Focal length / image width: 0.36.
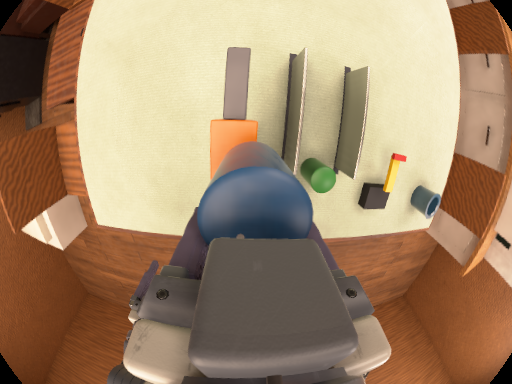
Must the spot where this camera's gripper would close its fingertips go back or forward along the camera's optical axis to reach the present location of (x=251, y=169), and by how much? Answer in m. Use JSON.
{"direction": "back", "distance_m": 0.090}

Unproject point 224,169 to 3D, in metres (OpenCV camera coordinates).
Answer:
(-0.016, -0.011, 0.090)

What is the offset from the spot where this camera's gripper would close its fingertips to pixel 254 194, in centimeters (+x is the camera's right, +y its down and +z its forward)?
(0.4, -0.4, -8.7)

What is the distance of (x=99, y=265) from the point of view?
1.62 metres

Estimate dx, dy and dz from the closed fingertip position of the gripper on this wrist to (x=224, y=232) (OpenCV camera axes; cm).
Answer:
(-1.1, 1.5, -8.0)

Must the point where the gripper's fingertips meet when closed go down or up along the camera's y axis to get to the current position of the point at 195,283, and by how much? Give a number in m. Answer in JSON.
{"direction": "down", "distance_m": 0.027}

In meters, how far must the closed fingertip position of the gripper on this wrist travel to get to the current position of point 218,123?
0.08

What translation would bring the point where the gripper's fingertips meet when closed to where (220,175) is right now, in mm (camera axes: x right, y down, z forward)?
(-12, -13, -86)

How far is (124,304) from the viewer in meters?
1.98

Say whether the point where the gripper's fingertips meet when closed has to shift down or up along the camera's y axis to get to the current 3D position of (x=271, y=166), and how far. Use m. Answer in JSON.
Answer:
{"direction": "up", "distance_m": 0.017}

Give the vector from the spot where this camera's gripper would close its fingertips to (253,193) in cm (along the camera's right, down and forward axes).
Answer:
(0.4, -0.5, -8.8)

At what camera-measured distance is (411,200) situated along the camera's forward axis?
49.8 cm

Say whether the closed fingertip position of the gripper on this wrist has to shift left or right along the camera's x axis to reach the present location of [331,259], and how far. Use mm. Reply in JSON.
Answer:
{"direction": "right", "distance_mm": 44}

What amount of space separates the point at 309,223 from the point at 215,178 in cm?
5.2

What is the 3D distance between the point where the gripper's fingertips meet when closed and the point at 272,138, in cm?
27.4

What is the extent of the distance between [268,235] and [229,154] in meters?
0.07

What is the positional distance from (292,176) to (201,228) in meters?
0.05

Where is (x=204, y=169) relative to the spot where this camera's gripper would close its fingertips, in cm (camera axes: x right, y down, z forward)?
(-12.0, -6.0, 25.9)

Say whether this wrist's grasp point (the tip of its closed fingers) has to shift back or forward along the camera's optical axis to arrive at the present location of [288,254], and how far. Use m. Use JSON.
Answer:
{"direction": "back", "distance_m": 0.124}

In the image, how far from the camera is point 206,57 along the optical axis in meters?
0.32
